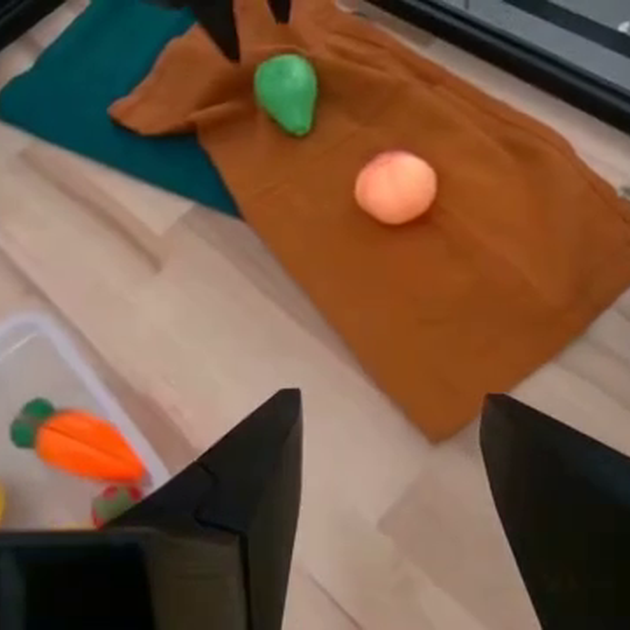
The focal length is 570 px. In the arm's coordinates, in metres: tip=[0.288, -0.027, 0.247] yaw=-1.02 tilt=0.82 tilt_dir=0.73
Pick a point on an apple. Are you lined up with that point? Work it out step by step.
Apple: pixel (398, 186)
Where the gripper would land if lowered straight down: (427, 532)
Error right in the picture ~ -0.003 m
Error up in the picture ~ 0.218 m
Picture right, in the arm's axes = (cos(yaw), sin(yaw)) = (cos(-1.02), sin(-1.02)) = (0.523, -0.852)
Picture up, in the arm's axes = (-sin(yaw), cos(yaw)) = (0.852, 0.523)
Move = error right * picture right + error up * picture up = -0.003 * (0.523, -0.852) + 0.218 * (0.852, 0.523) = (0.184, 0.117) m
Goal = tip + move = (0.288, -0.027) + (0.184, 0.117) = (0.472, 0.090) m
Length of the move = sqrt(0.184**2 + 0.117**2) = 0.218 m
Lined up (within 0.02 m)? 0.218 >= 0.02, so no
